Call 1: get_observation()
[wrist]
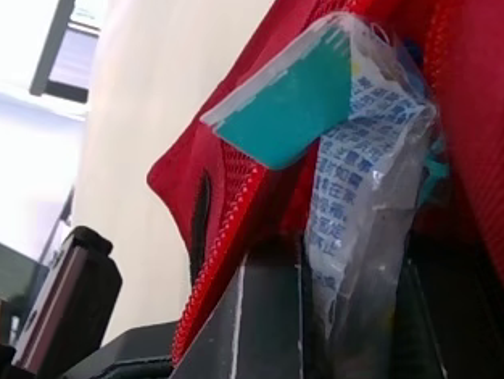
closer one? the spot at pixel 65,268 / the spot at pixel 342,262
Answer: The spot at pixel 342,262.
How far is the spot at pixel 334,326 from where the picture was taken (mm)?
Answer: About 73 millimetres.
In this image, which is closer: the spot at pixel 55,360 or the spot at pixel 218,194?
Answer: The spot at pixel 218,194.
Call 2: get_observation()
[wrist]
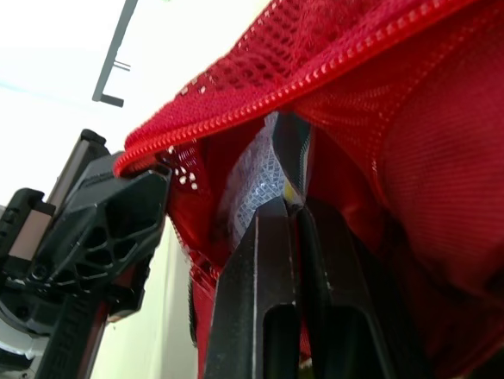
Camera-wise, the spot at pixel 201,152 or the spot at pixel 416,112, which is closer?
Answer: The spot at pixel 416,112.
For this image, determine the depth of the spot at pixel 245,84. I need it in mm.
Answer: About 87 millimetres.
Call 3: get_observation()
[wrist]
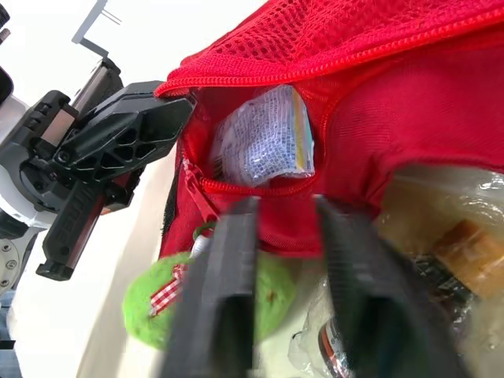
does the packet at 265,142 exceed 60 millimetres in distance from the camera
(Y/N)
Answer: Y.
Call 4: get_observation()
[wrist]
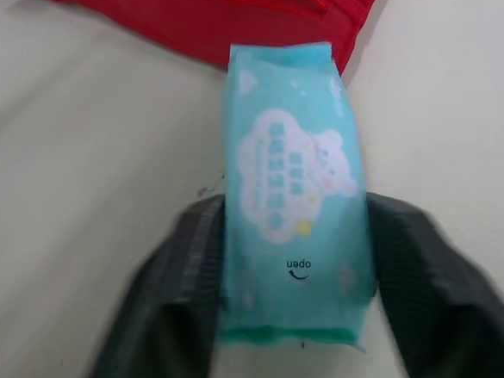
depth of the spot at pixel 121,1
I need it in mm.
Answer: About 156 millimetres.
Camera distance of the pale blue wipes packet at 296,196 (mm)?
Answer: About 89 millimetres.
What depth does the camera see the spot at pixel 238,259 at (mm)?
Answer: About 86 millimetres.
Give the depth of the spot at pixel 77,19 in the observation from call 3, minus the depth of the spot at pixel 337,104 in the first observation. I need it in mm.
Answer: 948 millimetres.
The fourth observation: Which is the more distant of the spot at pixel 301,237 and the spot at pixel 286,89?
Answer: The spot at pixel 286,89.
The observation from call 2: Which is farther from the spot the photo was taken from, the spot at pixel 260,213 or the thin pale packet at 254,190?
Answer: The thin pale packet at 254,190.
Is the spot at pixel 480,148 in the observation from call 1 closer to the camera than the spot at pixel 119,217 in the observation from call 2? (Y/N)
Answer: Y.
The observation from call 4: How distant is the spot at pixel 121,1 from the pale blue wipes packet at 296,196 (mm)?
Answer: About 132 millimetres.
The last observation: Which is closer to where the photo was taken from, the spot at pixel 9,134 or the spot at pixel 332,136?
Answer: The spot at pixel 332,136.
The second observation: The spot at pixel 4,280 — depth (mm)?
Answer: About 118 millimetres.
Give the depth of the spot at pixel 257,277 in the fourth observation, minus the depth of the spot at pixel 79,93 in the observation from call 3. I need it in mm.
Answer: -84 millimetres.
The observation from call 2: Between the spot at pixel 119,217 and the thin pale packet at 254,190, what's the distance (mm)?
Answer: About 41 millimetres.
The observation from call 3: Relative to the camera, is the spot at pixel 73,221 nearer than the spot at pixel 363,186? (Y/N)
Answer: N.
